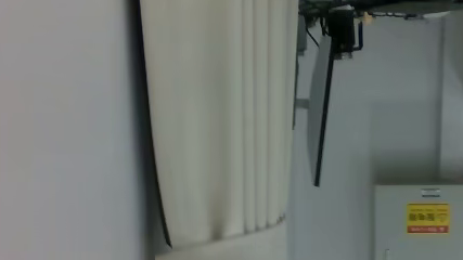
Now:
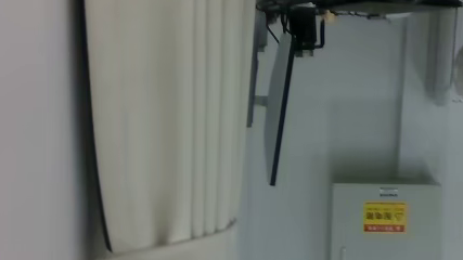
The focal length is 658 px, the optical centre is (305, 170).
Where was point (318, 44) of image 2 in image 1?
[356, 47]
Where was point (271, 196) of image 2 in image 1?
[315, 199]
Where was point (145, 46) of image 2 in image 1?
[198, 49]
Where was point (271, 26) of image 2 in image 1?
[310, 30]
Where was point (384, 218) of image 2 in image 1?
[427, 219]
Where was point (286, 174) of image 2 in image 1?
[328, 178]
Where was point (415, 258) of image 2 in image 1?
[460, 259]
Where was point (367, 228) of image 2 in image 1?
[410, 229]
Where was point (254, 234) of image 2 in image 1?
[297, 238]
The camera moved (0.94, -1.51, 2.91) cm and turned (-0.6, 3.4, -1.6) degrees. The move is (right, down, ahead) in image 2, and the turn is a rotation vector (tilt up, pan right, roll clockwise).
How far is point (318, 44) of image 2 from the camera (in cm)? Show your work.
In image 1: (356, 47)
Lens distortion: small
Corrected for the turn = (356, 47) rotated by (0.6, -3.4, 1.6) degrees = (320, 41)
Parallax in y = 41 - 44 = -3 px, too small to triangulate
Depth by eye: about 245.5 cm
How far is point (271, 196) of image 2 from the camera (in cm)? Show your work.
In image 1: (315, 199)
Lens distortion: small
Corrected for the turn = (315, 199) rotated by (0.6, -3.4, 1.6) degrees = (275, 192)
Parallax in x = 275 - 271 = 4 px, too small to triangulate
Depth by eye: about 359.0 cm
